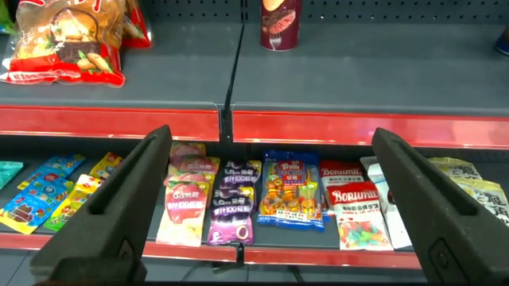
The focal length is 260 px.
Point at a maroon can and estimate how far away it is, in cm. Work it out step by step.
Location: (287, 19)
Opposite edges: (261, 25), (299, 25)
Size in pixels = 299 − 261 = 38 px
True size ≈ 6.0 cm
Distance from the camera = focal length × true size ÷ size in pixels = 260 × 6.0 ÷ 38 = 41.1 cm
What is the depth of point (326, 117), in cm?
30.6
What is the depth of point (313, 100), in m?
0.317
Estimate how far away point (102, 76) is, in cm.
36.5
